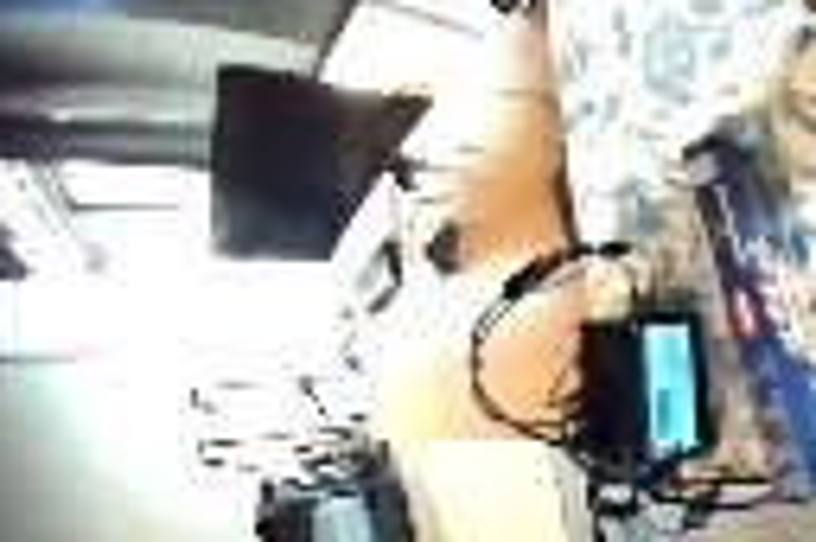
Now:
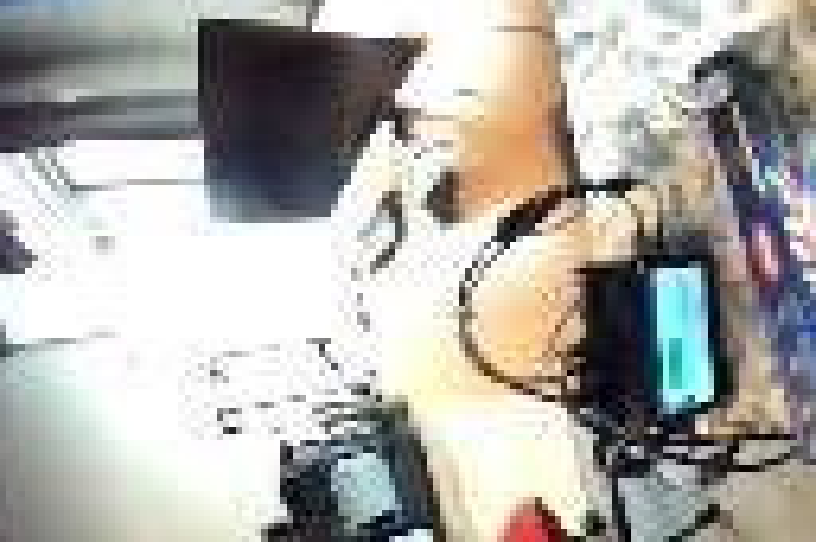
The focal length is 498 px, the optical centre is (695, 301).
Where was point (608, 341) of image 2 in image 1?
[603, 390]
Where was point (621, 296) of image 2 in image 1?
[616, 350]
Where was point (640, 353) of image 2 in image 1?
[632, 402]
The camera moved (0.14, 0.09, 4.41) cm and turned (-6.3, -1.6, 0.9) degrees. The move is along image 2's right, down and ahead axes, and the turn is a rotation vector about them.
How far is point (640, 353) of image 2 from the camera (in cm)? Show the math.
In image 1: (632, 402)
Lens distortion: small
Corrected for the turn = (632, 402) rotated by (6.3, 1.6, -0.9) degrees = (648, 347)
Disparity in x = 648 - 640 = 8 px, too small to triangulate
Estimated depth ≈ 38.1 cm
